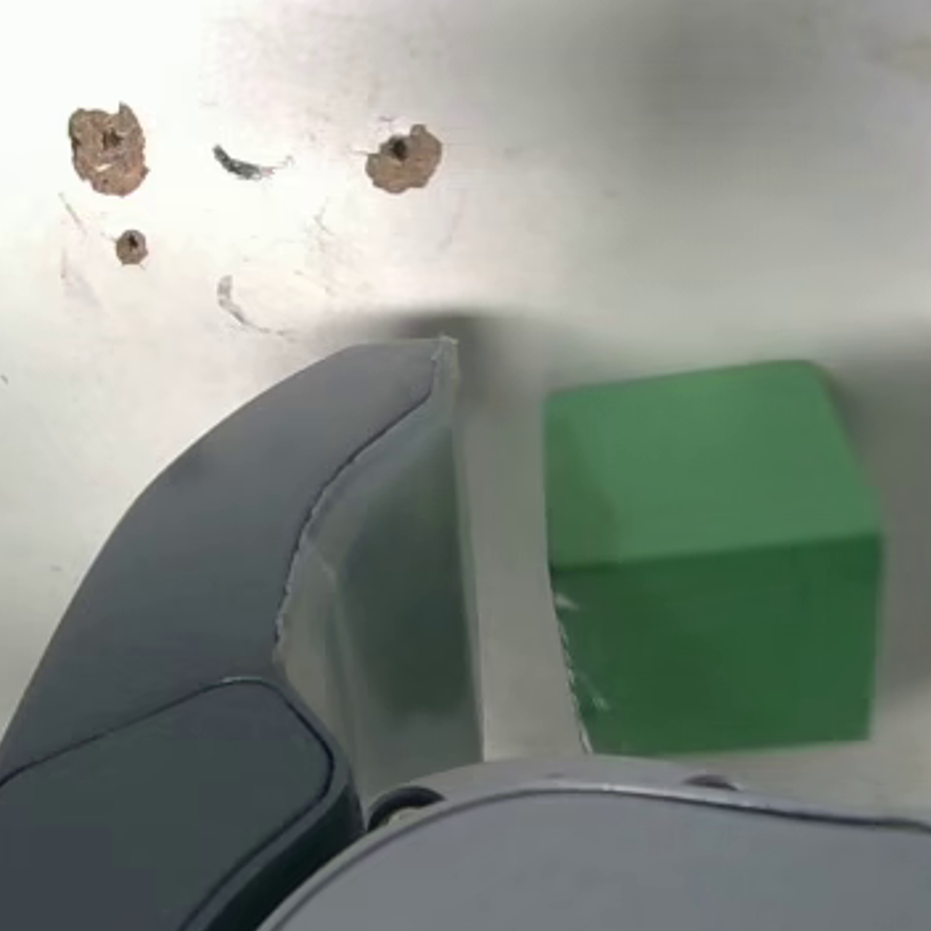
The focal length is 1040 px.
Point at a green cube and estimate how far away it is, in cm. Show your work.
Location: (712, 559)
Edge pixels: (551, 571), (881, 546)
Size in the image = sqrt((881 - 551)^2 + (571 - 546)^2) = 331 px
Actual size: about 3.8 cm
Distance = focal length * actual size / size in the image = 1040 * 3.8 / 331 = 11.9 cm
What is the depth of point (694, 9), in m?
0.12
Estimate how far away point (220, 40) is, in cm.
12.8
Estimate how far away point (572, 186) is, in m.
0.14
